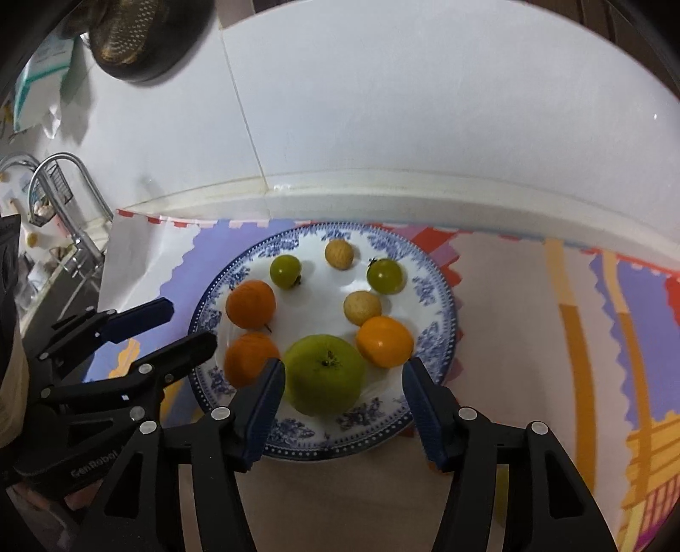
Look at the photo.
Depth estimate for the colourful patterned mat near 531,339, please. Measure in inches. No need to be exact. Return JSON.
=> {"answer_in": 6}
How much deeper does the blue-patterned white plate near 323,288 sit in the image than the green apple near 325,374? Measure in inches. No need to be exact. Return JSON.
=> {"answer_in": 4}
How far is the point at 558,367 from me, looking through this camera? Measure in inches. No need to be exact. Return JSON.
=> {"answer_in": 6}
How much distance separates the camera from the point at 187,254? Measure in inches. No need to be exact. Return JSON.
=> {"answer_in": 12}
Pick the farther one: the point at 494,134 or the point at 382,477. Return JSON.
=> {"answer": "point at 494,134"}
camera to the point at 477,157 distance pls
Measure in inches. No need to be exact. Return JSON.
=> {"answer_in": 8}
